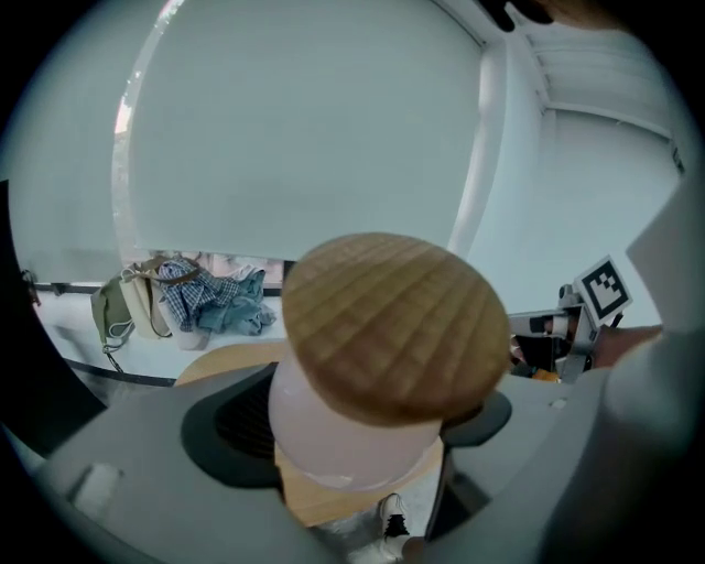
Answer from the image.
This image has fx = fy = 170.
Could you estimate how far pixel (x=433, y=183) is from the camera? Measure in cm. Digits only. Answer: 73.9
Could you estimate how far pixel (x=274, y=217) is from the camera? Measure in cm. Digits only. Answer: 59.8
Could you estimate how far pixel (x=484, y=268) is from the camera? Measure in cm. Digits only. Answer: 100.9
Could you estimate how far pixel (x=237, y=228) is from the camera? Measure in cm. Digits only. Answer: 56.8
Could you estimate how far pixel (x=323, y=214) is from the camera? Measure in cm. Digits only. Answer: 65.5
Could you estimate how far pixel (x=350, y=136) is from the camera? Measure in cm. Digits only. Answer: 53.5
